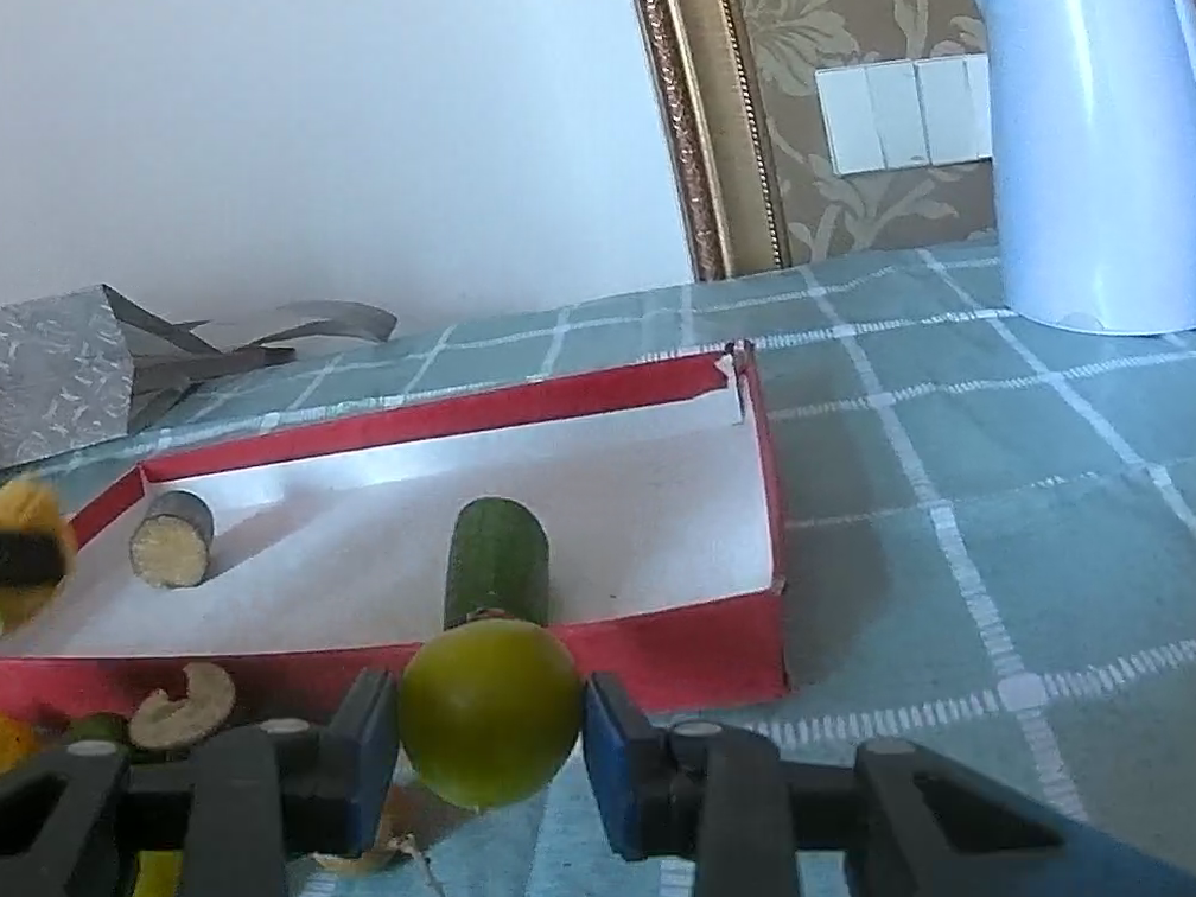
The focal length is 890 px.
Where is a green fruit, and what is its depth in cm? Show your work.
Position in the image: (491, 693)
Endpoints: (462, 625), (520, 798)
Apparent size = sqrt((520 - 462)**2 + (798 - 625)**2) = 182 px
Physical size ~ 2.9 cm
Depth = focal length * physical size / apparent size = 890 * 2.9 / 182 = 14.2 cm
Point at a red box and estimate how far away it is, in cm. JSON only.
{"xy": [649, 478], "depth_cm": 35.5}
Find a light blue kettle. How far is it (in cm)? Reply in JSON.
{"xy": [1124, 195], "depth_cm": 35.6}
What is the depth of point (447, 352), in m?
0.628
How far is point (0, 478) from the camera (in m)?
0.636
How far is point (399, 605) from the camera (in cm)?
31.6
